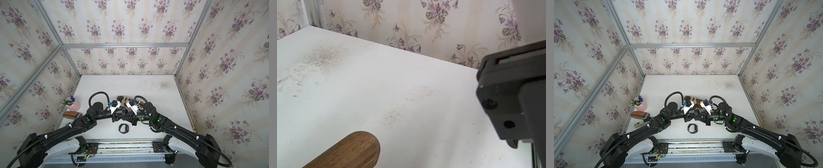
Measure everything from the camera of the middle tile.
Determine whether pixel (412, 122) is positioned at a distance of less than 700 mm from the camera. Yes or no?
Yes.

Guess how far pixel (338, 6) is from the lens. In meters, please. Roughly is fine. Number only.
0.81

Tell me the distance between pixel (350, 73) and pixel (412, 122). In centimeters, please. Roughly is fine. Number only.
22

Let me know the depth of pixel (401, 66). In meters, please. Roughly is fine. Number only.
0.62

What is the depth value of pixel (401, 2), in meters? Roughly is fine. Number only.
0.72

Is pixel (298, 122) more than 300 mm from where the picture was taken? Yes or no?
Yes.

